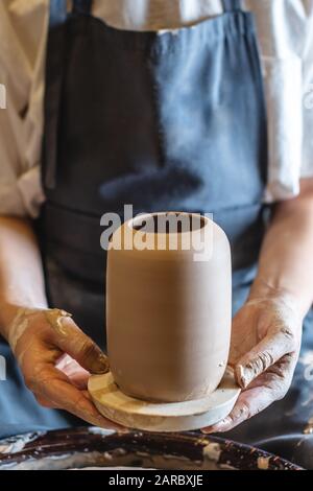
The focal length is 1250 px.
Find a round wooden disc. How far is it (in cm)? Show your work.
Location: (163, 411)
Opposite edges: (94, 403), (232, 408)
Span in the image = sqrt((232 - 94)^2 + (408 - 403)^2) = 138 px
Real span ≈ 13.5 cm
Distance from the camera = focal length * real span / span in the image = 1250 * 13.5 / 138 = 122.3 cm
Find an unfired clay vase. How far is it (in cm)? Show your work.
Location: (169, 312)
Opposite edges: (163, 214), (165, 400)
Span in the image = sqrt((165 - 163)^2 + (400 - 214)^2) = 186 px
Real span ≈ 18.0 cm
Distance from the camera = focal length * real span / span in the image = 1250 * 18.0 / 186 = 121.0 cm
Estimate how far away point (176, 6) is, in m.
1.50
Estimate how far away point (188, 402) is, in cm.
124.2
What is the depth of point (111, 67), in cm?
151.7
